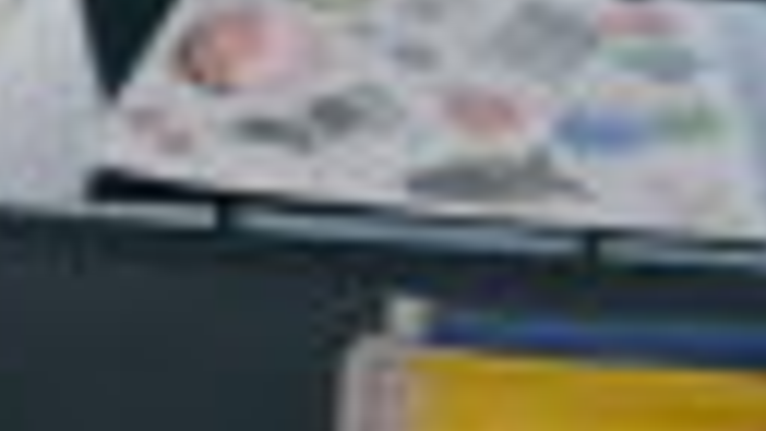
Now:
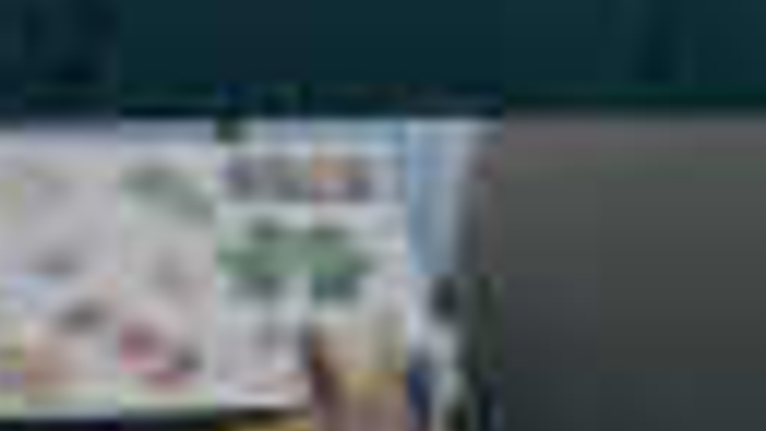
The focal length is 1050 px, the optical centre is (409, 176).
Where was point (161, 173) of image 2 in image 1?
out of view
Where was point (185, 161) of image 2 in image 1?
out of view
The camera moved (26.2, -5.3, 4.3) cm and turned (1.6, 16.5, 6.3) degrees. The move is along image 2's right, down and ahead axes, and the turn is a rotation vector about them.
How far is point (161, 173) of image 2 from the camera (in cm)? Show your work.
Same point in image 1: out of view, so can't triangulate
Depth by eye ~ 41.6 cm
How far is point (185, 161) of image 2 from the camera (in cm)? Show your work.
Same point in image 1: out of view, so can't triangulate
Depth by eye ~ 42.6 cm
